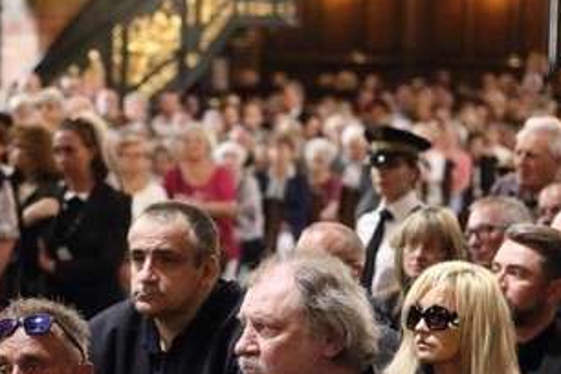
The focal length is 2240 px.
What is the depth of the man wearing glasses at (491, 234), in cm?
902.3
